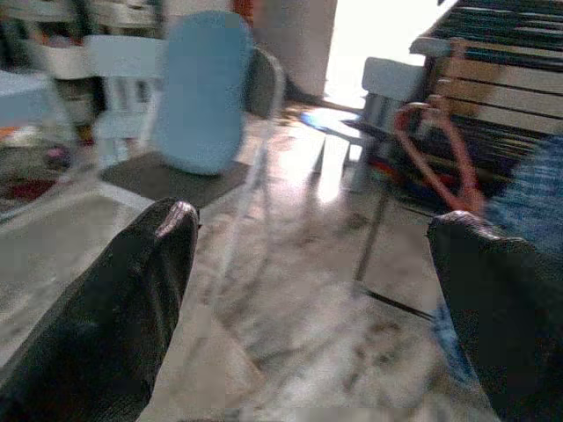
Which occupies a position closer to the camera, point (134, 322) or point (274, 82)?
point (134, 322)

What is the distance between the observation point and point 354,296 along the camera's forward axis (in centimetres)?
114.2

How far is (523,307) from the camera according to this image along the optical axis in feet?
0.212

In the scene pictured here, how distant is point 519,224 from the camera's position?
0.528m

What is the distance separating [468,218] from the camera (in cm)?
9.2

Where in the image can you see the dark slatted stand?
[502, 78]

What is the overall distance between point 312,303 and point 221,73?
2.353 ft

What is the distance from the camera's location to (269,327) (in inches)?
39.97

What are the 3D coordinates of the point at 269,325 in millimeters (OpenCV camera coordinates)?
(-33, 341, 1021)

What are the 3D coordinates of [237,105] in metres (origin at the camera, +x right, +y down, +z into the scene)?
(-0.110, -0.257, 0.903)

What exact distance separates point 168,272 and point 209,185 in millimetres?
843

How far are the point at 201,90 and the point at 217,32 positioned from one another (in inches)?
5.95

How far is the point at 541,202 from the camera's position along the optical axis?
506 millimetres

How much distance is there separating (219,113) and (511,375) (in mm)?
904

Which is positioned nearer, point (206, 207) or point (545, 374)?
point (545, 374)

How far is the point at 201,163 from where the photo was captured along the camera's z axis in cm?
92.4

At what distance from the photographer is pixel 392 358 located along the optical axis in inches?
38.15
